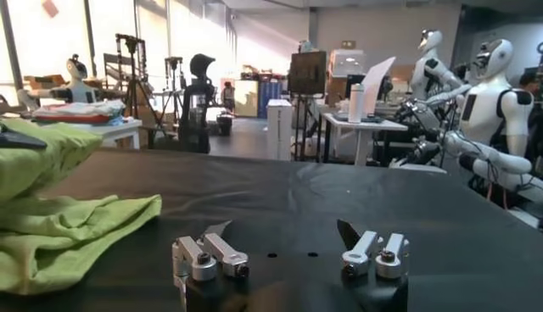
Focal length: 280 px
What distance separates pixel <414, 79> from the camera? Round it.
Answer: 271 cm
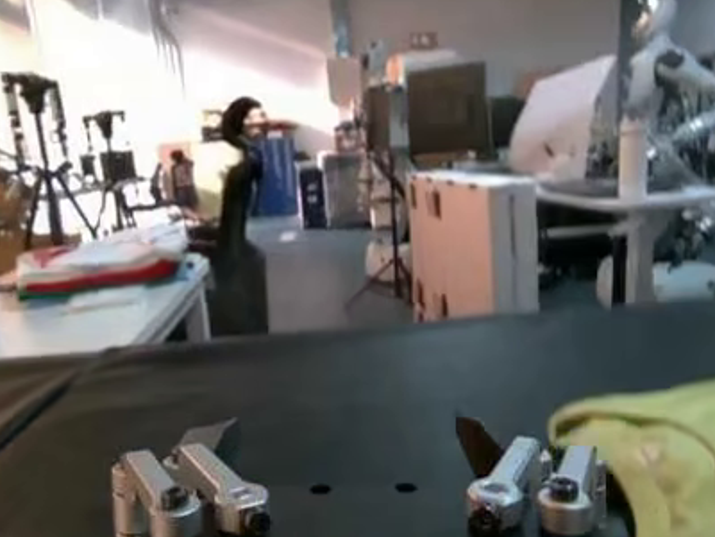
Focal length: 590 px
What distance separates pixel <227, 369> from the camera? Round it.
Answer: 61 cm
